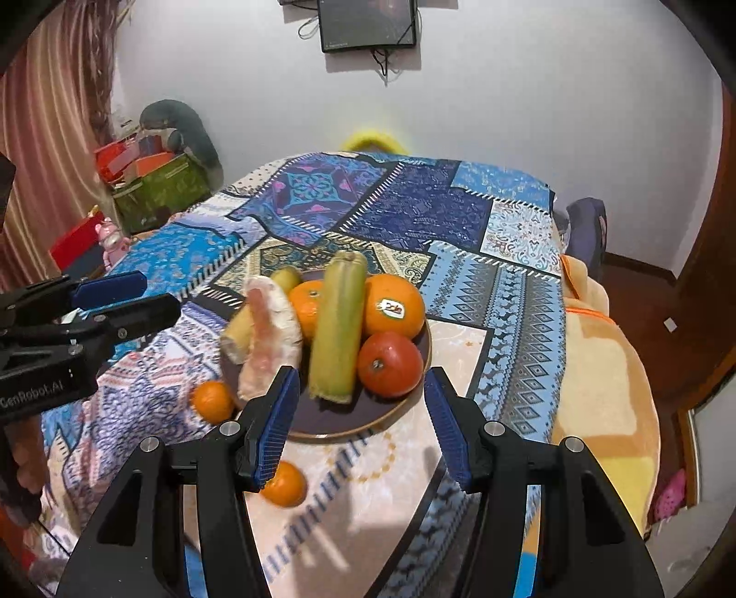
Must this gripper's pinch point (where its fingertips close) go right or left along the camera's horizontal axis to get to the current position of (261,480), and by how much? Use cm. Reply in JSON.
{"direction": "left", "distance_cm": 2.7}

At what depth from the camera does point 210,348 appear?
10.43 inches

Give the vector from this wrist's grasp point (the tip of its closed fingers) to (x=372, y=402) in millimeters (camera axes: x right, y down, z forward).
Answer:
(9, 39, 83)

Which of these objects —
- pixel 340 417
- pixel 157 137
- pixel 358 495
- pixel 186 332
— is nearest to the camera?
pixel 358 495

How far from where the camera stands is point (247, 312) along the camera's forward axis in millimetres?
240

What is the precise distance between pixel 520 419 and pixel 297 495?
0.595ft

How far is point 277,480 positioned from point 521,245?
411 mm

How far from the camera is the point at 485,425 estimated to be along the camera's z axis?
0.249 ft

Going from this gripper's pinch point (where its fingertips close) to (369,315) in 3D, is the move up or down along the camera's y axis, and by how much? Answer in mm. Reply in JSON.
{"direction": "up", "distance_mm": 28}

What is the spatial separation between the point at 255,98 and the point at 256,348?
1424mm

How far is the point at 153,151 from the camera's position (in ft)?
3.409

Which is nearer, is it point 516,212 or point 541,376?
point 541,376

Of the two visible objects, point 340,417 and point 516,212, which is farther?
point 516,212

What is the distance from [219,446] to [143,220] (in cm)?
165.1

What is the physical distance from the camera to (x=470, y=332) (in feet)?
0.862

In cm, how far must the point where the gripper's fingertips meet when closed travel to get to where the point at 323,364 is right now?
7.5

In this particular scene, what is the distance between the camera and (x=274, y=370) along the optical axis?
0.209 metres

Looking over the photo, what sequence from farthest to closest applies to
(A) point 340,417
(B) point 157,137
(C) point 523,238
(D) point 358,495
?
(B) point 157,137
(C) point 523,238
(A) point 340,417
(D) point 358,495

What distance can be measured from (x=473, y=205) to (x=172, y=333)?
476mm

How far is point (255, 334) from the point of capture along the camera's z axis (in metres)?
0.225

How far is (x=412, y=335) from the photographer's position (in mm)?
236

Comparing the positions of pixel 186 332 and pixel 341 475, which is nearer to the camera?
pixel 341 475

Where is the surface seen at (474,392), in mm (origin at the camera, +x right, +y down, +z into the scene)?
(97, 74, 220)

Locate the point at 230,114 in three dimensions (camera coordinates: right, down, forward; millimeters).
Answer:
(-678, -999, 1139)

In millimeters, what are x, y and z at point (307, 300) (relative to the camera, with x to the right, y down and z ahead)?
(-44, -4, 242)

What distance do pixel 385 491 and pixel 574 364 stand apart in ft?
0.694

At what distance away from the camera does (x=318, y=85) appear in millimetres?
998
